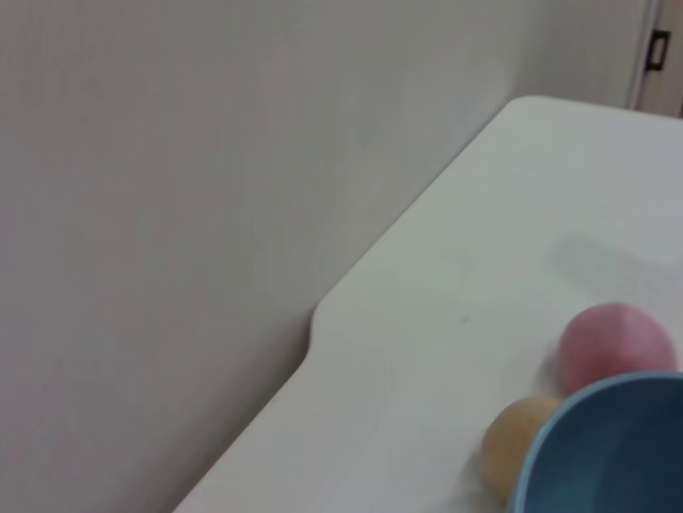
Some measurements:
**What distance is there between the surface at (388, 278) and the pink ball located at (618, 344)?
(A) 6.7 in (B) 3.9 in**
A

**If I'm looking through this camera, how far away is the pink ball located at (618, 344)?
(A) 13.9 in (B) 21.0 in (C) 6.1 in (D) 9.2 in**
A

**What's the length of the vector from the surface at (169, 493) to the surface at (499, 310)?
(A) 43.1 in (B) 9.4 in (C) 20.1 in (D) 92.3 in**
B

**How far off is the surface at (169, 493) from whoever took this picture?
(A) 15.0 in (B) 10.6 in**
A

**closer one? the surface at (676, 309) / the surface at (102, 297)
(A) the surface at (676, 309) (B) the surface at (102, 297)**
B

**The surface at (148, 173) and the surface at (499, 310): which of them is farther from the lens?
(A) the surface at (148, 173) (B) the surface at (499, 310)**
B

